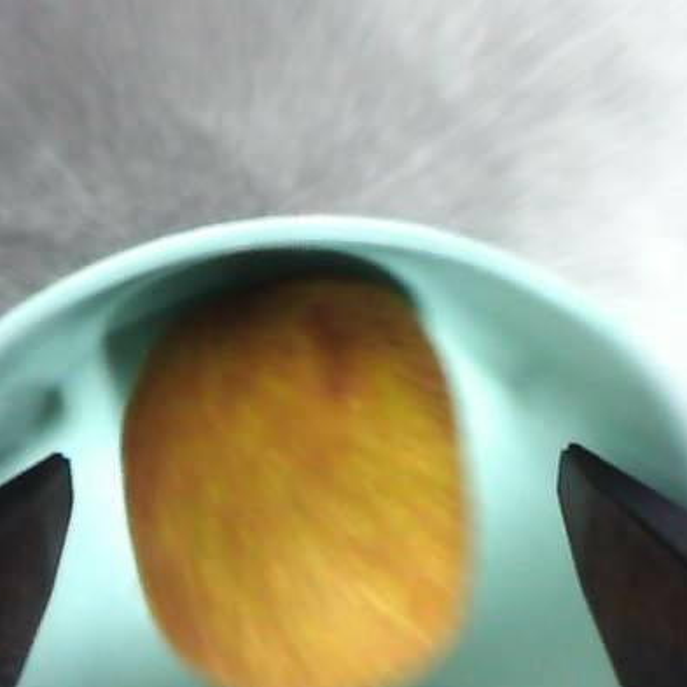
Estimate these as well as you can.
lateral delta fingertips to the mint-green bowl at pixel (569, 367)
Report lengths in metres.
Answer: right: 0.048 metres
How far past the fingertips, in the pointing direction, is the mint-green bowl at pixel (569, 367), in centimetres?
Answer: 3.5 centimetres
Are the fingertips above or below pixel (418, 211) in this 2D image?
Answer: below
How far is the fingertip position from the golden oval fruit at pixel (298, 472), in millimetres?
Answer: 10 millimetres
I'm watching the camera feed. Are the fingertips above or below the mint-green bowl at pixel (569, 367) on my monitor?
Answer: below
